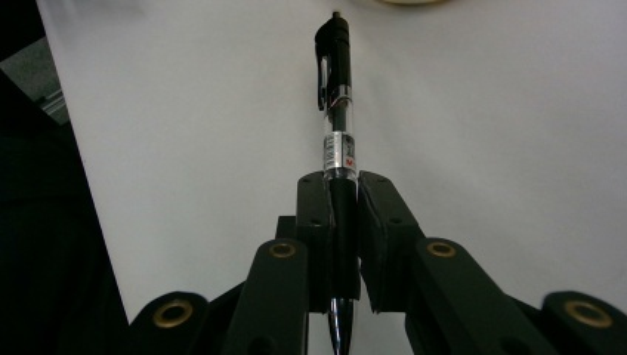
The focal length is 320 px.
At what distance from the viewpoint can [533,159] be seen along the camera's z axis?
0.143 metres

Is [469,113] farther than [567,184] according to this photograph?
Yes

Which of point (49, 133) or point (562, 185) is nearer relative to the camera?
point (562, 185)

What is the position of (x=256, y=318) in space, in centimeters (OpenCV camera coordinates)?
(-0.9, 2.2, 5.0)

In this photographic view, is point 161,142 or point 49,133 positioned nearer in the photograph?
point 161,142

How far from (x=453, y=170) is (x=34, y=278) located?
0.876 feet

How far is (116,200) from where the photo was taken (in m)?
0.179

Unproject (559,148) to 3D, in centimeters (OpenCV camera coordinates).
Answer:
(11.0, -1.3, 14.2)

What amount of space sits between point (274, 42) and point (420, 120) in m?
0.106

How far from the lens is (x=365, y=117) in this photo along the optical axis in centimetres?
16.8

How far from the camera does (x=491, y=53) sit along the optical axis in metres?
0.169

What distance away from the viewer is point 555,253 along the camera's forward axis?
0.126 m

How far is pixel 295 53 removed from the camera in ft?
0.644

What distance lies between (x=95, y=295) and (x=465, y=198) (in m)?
0.252

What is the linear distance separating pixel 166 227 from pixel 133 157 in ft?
0.175

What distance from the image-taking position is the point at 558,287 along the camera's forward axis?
0.399 feet

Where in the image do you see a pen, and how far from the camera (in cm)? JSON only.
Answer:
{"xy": [337, 117], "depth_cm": 10.6}

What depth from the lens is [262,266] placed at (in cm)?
6.3
